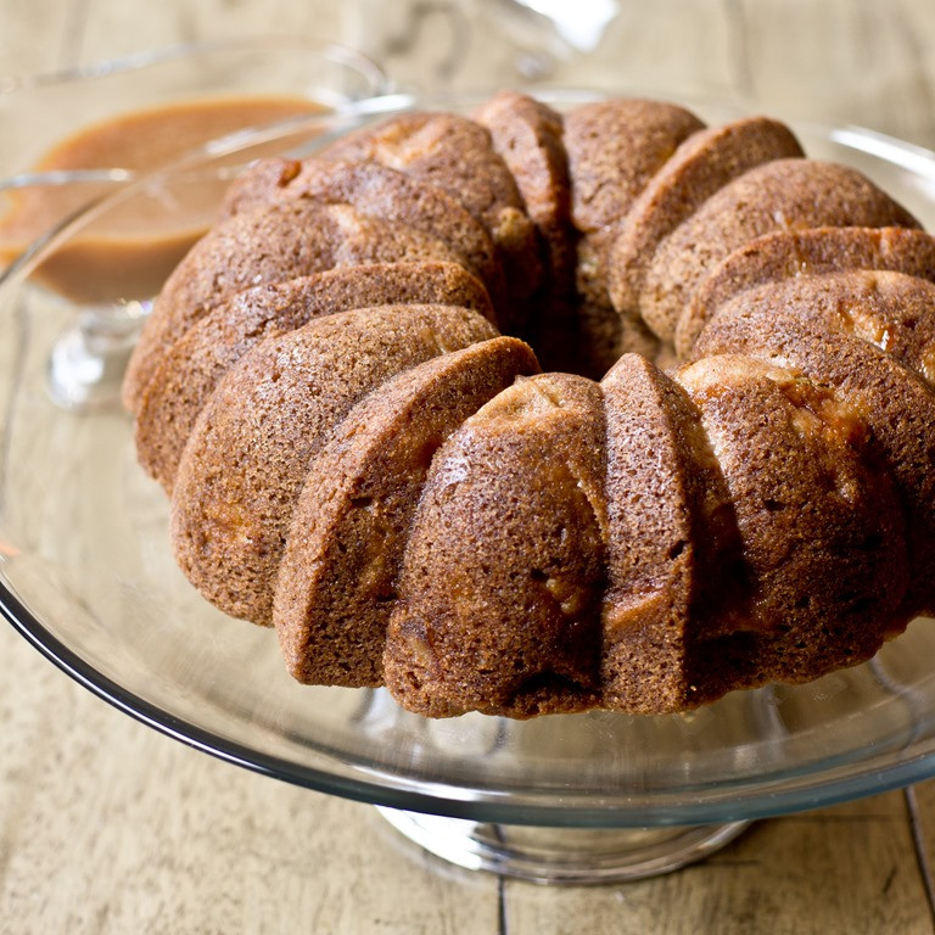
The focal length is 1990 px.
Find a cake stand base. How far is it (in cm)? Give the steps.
Pixel: (564, 846)
Edges: (378, 810), (732, 839)
Apparent size = √((732 − 378)² + (839 − 810)²) = 355 px
Actual size ≈ 11.5 cm
Distance = focal length × actual size / apparent size = 1990 × 11.5 / 355 = 64.5 cm
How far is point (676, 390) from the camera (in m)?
0.57
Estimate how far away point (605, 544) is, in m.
0.55
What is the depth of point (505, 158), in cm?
67.4
